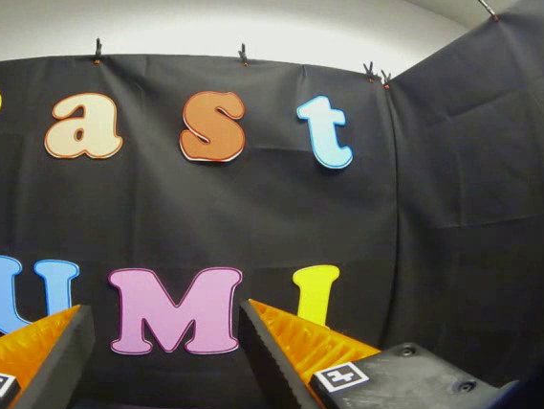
Going straight from the surface at column 200, row 45 to the surface at column 244, row 110 covers 589 mm.
When the surface at column 407, row 114 and the surface at column 244, row 110 are compared by distance to the camera, the closer is the surface at column 244, row 110.
Measured from the camera, the closer of the surface at column 7, row 32 and the surface at column 93, row 153 is the surface at column 93, row 153.
